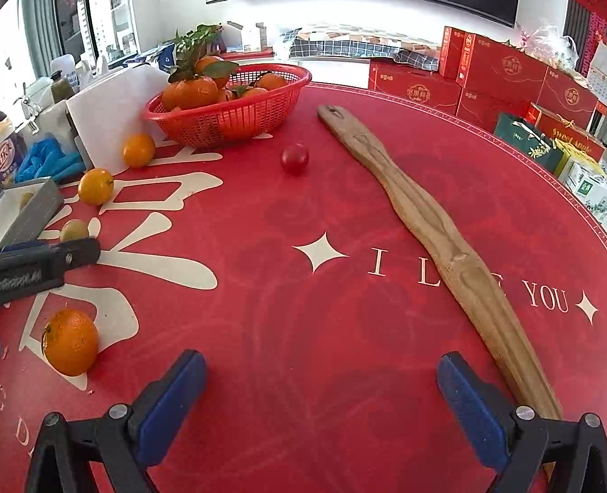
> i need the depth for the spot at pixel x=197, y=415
Roughly 9.4 centimeters
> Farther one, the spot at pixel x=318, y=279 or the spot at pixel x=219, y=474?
The spot at pixel x=318, y=279
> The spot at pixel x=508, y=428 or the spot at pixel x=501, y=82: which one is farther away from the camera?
The spot at pixel x=501, y=82
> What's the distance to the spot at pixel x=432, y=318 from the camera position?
Roughly 11.9 centimeters
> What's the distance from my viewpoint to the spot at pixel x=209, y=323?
Roughly 12.4 centimeters
